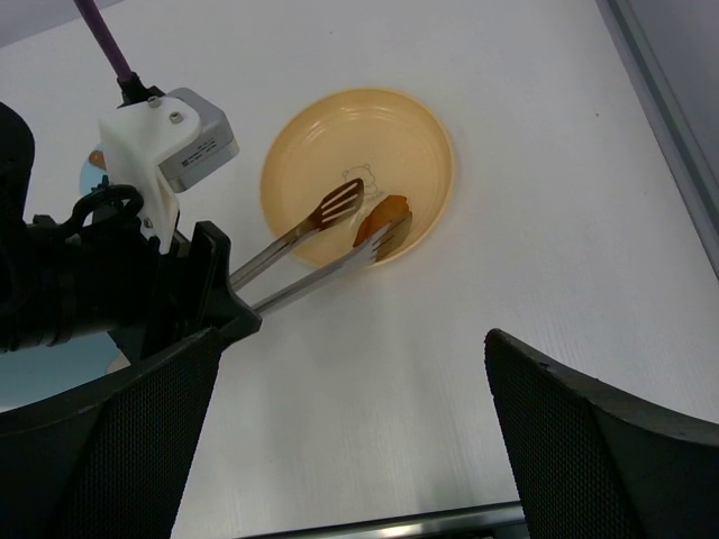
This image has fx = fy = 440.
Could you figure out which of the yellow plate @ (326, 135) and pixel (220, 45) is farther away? Pixel (220, 45).
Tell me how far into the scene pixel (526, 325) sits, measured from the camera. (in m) Depth: 0.384 m.
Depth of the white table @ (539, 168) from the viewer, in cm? Looks like 41.7 cm.
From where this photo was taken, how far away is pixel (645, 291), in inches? Pixel (645, 291) sits about 14.5 in away.
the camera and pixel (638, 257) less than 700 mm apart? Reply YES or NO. YES
